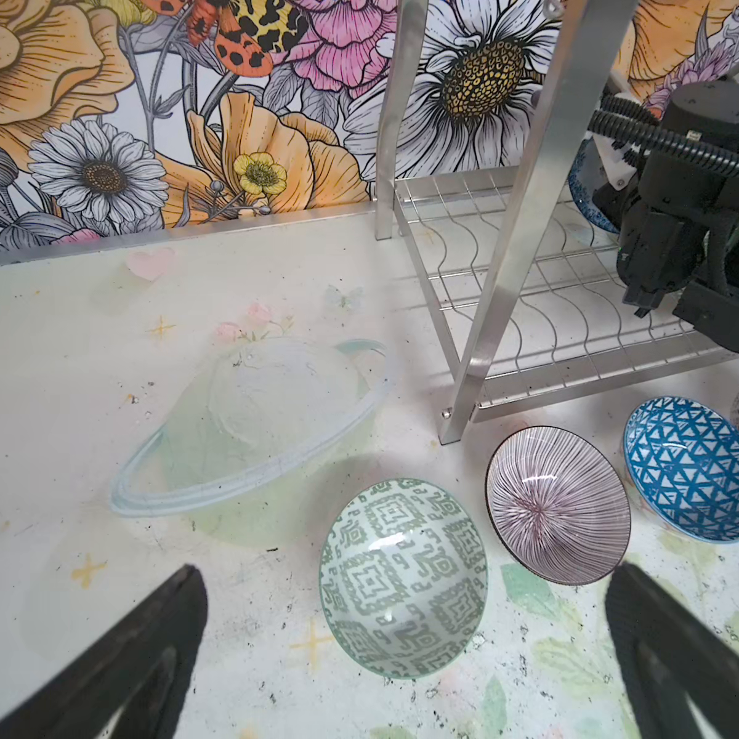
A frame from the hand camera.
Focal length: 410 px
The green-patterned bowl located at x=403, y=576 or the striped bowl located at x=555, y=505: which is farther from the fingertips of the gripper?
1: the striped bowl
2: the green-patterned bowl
1
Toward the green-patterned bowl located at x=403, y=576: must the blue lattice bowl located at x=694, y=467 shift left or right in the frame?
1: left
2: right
1
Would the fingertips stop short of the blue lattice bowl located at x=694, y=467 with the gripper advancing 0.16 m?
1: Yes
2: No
1
